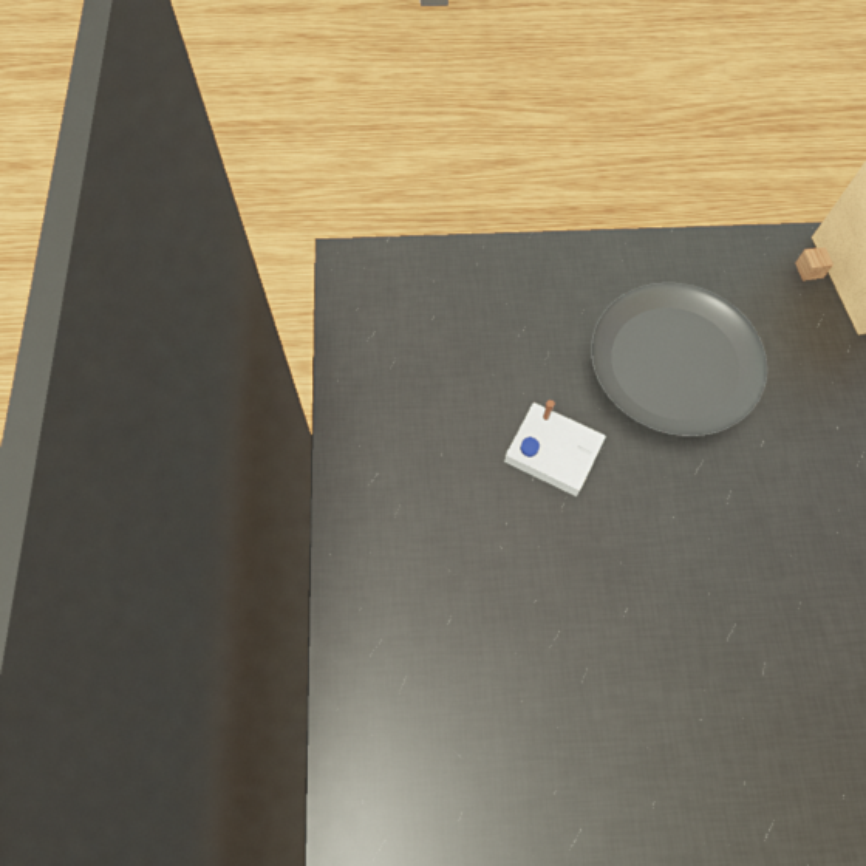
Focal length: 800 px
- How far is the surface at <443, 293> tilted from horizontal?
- 0 deg
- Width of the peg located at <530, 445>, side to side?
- 2 centimetres
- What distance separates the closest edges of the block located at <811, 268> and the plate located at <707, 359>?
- 11 centimetres
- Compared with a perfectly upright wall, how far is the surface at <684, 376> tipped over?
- 90 deg
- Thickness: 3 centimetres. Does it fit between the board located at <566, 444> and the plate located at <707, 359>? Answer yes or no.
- yes
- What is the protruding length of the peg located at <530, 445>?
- 1 centimetre
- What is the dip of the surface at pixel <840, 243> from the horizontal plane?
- 90 deg
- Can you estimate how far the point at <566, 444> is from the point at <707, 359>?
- 21 centimetres
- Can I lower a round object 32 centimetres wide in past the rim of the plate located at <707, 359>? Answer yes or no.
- no
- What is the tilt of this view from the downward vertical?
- 24 deg
